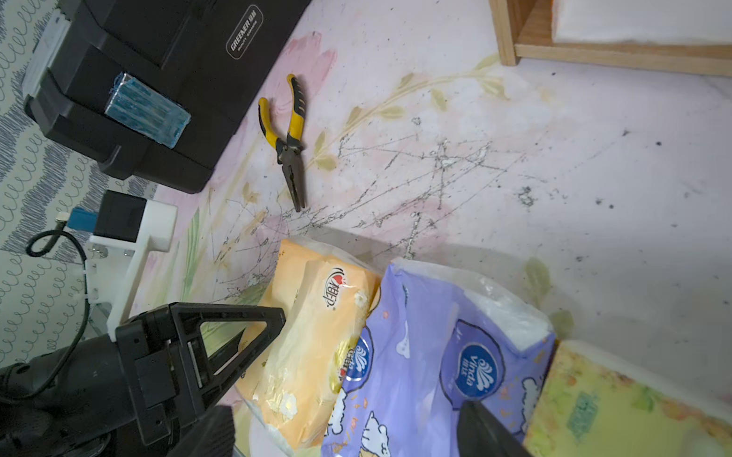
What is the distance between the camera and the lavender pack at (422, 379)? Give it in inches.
Depth: 7.0 in.
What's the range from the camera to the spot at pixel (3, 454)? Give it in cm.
14.9 cm or so.
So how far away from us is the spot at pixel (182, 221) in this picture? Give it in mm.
Roughly 434 mm.
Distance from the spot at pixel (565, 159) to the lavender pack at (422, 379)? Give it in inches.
Just about 6.4 in.
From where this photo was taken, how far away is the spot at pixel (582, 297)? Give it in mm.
192 mm or so.
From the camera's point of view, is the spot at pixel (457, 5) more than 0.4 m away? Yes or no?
No.
